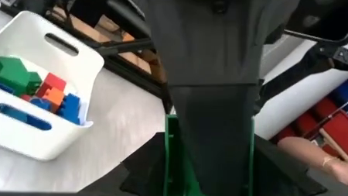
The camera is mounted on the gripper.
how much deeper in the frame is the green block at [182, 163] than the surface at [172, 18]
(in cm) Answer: 2.5 cm
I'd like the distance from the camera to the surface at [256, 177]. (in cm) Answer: 8.6 cm
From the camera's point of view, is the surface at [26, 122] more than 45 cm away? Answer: no
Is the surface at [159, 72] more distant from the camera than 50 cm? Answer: yes
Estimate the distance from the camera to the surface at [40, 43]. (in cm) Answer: 40.8 cm
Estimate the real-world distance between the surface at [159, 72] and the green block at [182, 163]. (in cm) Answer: 65.1 cm
